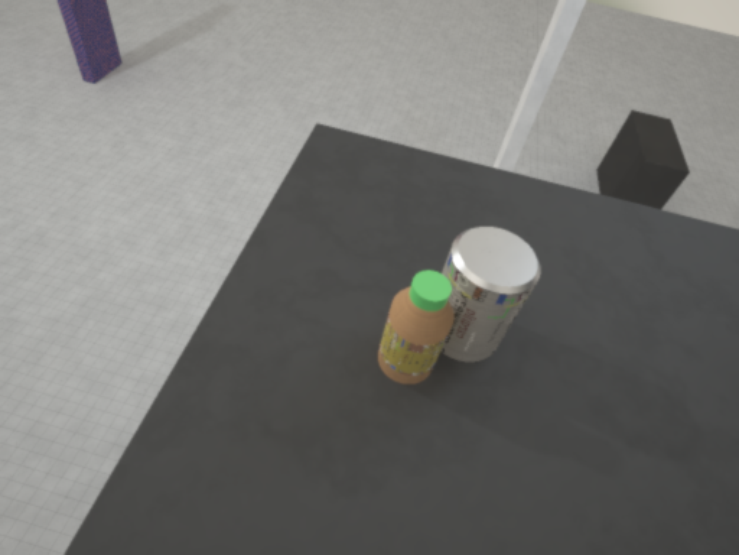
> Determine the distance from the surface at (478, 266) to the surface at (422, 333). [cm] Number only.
6.9
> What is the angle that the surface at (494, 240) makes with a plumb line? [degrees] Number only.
90
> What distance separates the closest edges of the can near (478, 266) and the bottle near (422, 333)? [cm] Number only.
0.4
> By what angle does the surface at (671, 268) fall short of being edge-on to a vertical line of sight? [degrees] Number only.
90
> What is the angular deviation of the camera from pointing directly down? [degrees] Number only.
41
